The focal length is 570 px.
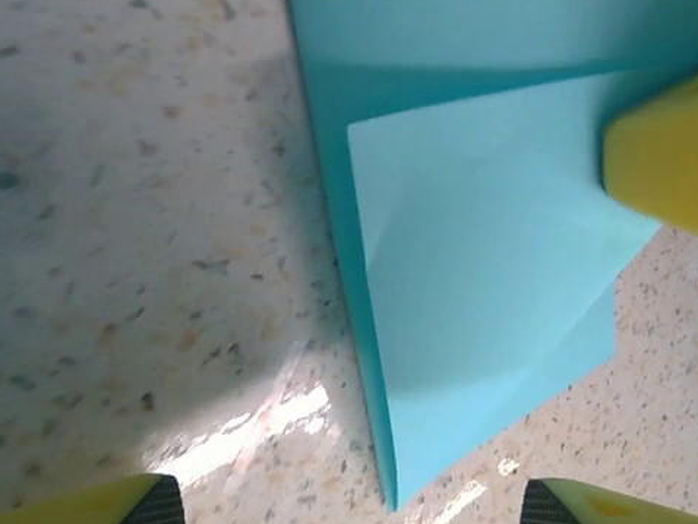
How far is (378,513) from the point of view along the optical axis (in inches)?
5.21

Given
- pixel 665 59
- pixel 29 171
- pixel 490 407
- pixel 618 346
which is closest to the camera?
pixel 29 171

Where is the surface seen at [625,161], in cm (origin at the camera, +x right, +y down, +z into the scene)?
(5.1, -1.8, 10.5)

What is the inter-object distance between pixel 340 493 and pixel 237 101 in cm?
8.5

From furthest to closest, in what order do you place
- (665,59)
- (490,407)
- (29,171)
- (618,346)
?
(618,346), (490,407), (665,59), (29,171)

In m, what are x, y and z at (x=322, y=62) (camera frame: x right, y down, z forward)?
(-0.005, -0.037, 0.107)

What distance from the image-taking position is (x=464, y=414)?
138mm

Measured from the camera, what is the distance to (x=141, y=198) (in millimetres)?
93

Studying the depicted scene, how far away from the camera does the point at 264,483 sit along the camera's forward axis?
0.113 metres

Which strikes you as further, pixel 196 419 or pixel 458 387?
pixel 458 387

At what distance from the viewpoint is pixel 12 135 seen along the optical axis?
8.2 centimetres

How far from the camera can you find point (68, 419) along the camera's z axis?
91mm

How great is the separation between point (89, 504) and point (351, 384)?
60 mm

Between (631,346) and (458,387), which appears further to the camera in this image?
(631,346)

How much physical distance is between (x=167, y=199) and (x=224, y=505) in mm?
60

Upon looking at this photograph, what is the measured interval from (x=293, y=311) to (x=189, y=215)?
0.028m

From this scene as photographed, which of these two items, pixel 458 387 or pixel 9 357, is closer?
pixel 9 357

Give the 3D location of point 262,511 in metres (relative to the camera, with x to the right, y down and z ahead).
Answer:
(-0.018, 0.051, 0.114)

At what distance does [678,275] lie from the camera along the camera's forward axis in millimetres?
198

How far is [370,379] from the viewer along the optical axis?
123 millimetres

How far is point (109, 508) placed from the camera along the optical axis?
0.242 feet

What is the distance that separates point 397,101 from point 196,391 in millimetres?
66

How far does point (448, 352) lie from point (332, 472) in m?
0.037
